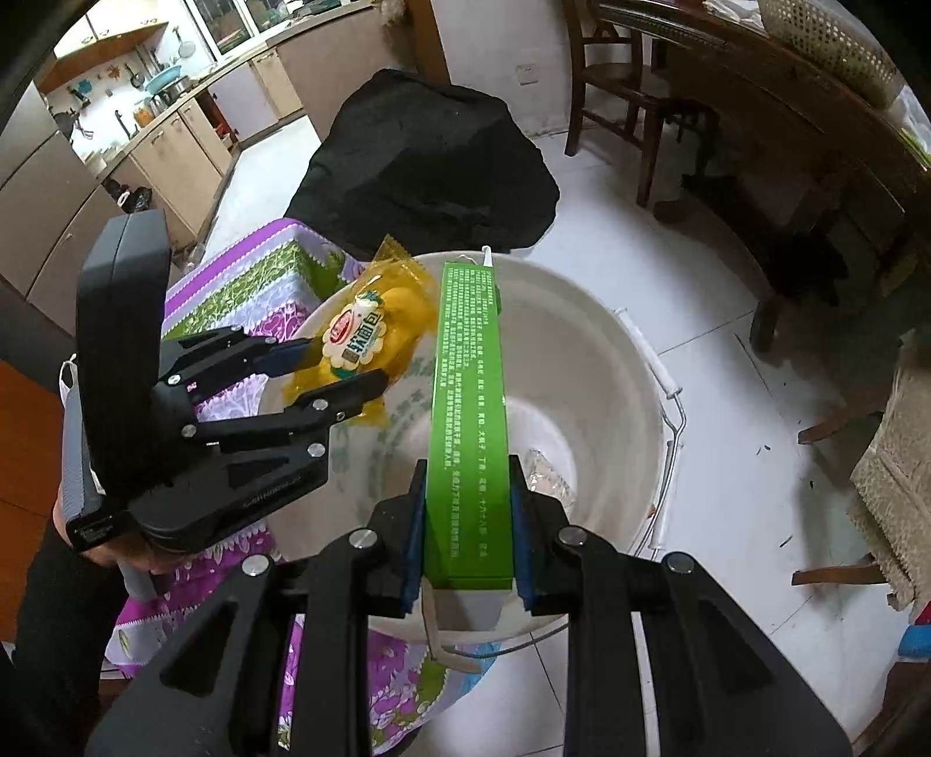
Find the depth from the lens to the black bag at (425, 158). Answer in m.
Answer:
That's 0.852 m.
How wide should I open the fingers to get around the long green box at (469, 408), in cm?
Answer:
My estimate is 2.4 cm.
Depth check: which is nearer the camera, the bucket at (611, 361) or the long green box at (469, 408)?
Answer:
That's the long green box.
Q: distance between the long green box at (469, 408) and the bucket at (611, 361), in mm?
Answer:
They're about 129 mm apart.
